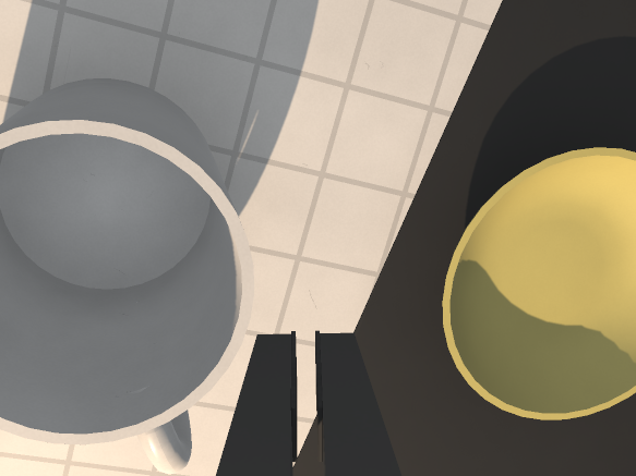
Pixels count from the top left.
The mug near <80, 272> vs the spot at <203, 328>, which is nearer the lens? spot at <203, 328>
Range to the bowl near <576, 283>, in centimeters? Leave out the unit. 31.7
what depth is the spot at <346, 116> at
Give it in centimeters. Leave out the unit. 27.9
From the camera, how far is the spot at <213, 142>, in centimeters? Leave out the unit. 27.1
